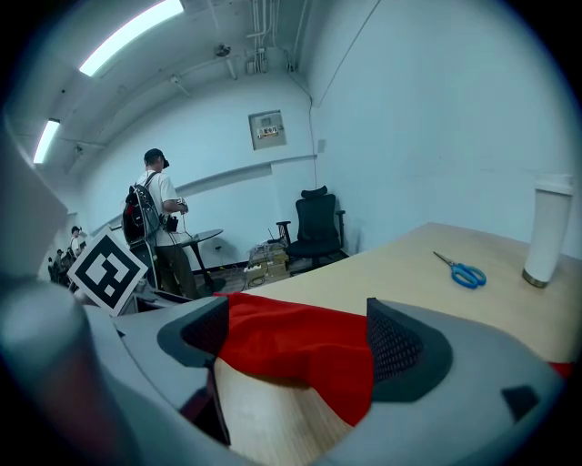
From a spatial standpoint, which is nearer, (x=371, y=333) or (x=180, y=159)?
(x=371, y=333)

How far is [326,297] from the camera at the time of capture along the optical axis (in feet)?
0.719

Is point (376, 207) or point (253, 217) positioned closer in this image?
point (376, 207)

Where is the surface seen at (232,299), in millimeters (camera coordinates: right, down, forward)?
(-108, 122, 224)

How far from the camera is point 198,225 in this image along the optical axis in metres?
1.894

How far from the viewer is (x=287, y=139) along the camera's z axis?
165.5 cm

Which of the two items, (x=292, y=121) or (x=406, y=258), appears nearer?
(x=406, y=258)

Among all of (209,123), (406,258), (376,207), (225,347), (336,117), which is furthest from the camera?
(209,123)

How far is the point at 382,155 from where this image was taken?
2.565 feet

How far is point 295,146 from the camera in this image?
1686 mm

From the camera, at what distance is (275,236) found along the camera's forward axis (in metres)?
2.026

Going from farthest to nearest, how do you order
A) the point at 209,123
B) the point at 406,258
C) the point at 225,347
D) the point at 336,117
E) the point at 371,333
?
the point at 209,123 → the point at 336,117 → the point at 406,258 → the point at 225,347 → the point at 371,333

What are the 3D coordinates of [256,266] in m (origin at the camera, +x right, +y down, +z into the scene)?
(-0.464, 0.446, 1.755)

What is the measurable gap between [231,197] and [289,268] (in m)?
1.291

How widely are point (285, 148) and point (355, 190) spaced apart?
1093mm

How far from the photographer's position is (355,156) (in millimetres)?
1078

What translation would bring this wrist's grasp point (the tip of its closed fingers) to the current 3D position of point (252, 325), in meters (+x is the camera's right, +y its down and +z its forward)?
(-0.049, 0.077, 0.061)

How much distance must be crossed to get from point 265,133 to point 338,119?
984 mm

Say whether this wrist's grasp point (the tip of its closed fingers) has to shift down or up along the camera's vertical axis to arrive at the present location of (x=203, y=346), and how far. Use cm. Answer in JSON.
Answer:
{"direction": "down", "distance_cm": 1.8}

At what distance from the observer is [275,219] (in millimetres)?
1981

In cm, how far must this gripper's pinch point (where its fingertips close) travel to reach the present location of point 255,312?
12.5

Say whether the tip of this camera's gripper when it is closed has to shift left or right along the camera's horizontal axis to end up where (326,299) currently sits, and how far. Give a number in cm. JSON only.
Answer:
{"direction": "right", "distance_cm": 6.3}

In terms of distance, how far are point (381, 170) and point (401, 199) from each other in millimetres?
261

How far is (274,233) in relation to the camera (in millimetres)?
2017

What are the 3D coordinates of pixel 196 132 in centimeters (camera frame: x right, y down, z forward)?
(-135.5, -142.2, 147.0)

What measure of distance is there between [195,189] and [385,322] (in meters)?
2.356

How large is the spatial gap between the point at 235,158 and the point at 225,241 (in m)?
1.214
